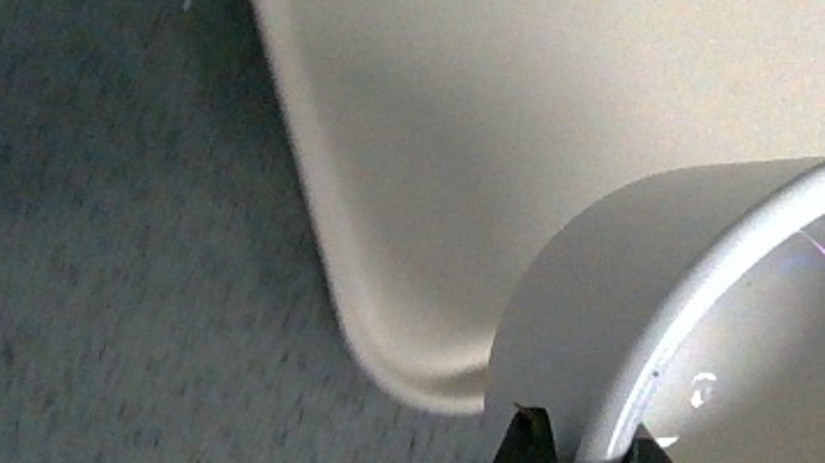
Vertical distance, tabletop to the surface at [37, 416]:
0 millimeters
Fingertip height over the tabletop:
165 millimeters
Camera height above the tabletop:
267 millimeters
